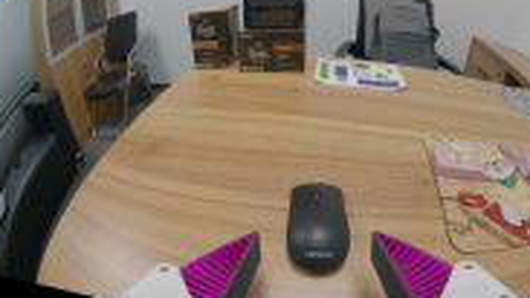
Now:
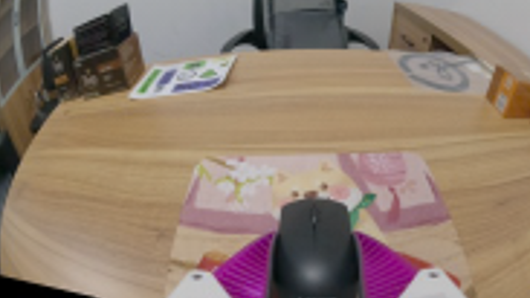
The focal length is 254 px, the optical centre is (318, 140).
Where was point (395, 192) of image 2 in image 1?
[527, 168]
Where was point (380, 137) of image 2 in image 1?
[511, 139]
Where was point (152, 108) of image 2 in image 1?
[350, 94]
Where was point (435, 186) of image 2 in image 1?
out of view
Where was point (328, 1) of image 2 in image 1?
[425, 28]
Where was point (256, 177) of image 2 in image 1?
[464, 151]
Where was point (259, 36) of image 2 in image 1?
[361, 48]
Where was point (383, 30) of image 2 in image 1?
[455, 57]
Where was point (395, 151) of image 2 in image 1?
[519, 148]
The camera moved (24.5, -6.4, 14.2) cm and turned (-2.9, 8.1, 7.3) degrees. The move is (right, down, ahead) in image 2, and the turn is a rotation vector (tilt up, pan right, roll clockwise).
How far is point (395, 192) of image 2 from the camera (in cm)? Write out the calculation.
In image 1: (527, 168)
Lens distortion: too large to triangulate
Depth ≈ 24.0 cm
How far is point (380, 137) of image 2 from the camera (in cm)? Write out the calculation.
In image 1: (511, 139)
Lens distortion: too large to triangulate
Depth ≈ 30.6 cm
